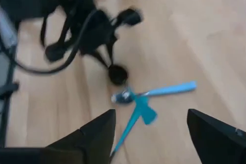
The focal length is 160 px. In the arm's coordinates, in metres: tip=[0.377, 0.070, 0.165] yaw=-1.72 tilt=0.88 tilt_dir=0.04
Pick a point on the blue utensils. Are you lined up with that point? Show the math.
Blue utensils: pixel (159, 91)
Spot straight below the gripper: (165, 149)
Gap right in the picture ≈ -0.001 m
Gap up in the picture ≈ 0.103 m
Picture right, in the arm's axes = (cos(yaw), sin(yaw)) = (cos(-1.72), sin(-1.72)) = (-0.149, -0.989)
Picture up, in the arm's axes = (-sin(yaw), cos(yaw)) = (0.989, -0.149)
Move = gap right × picture right + gap up × picture up = -0.001 × (-0.149, -0.989) + 0.103 × (0.989, -0.149) = (0.102, -0.014) m
New position = tip + move = (0.377, 0.070) + (0.102, -0.014) = (0.479, 0.056) m
Length of the move = √(0.102² + (-0.014)²) = 0.103 m
Lined up (within 0.02 m)? 0.103 ≥ 0.02, so no
